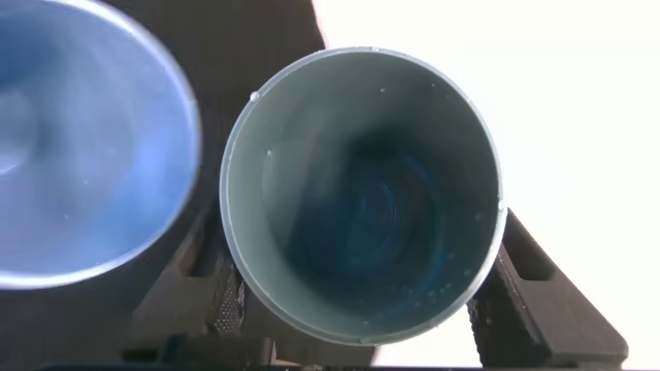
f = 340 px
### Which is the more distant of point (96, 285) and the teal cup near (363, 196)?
point (96, 285)

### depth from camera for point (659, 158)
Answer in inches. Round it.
roughly 13 in

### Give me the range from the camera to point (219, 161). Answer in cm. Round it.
roughly 25 cm

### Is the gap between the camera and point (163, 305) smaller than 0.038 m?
no

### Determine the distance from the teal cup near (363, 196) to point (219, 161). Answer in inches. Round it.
roughly 6 in

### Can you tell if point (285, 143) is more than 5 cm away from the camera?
yes

